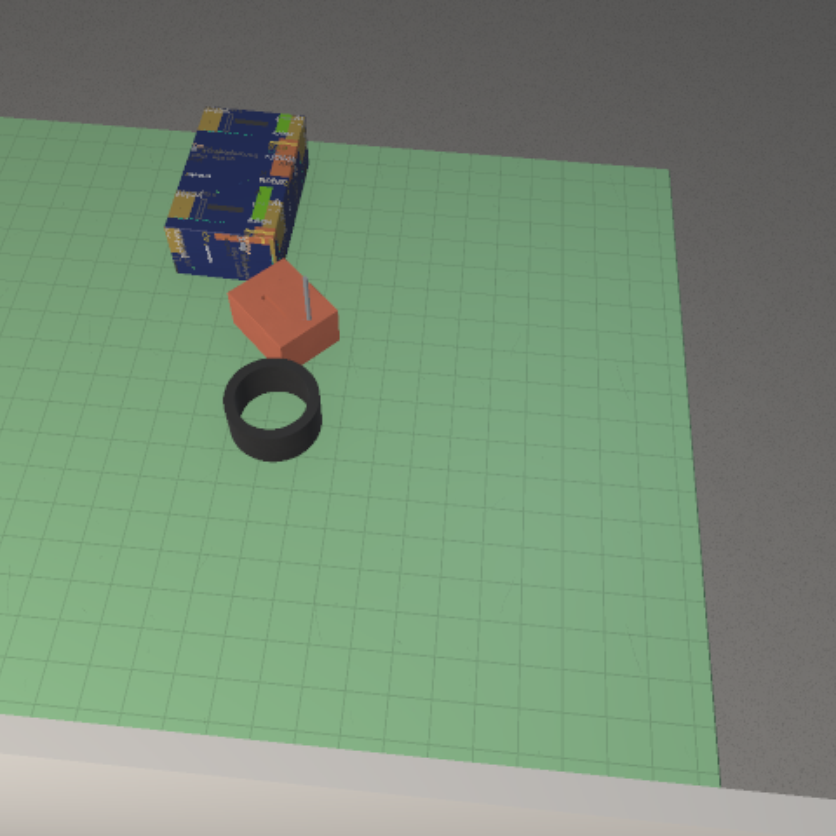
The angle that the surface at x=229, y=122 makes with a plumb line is 90°.
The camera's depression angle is 59°.
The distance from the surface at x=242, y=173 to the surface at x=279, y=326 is 8 in.
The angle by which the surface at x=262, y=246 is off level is 88°.
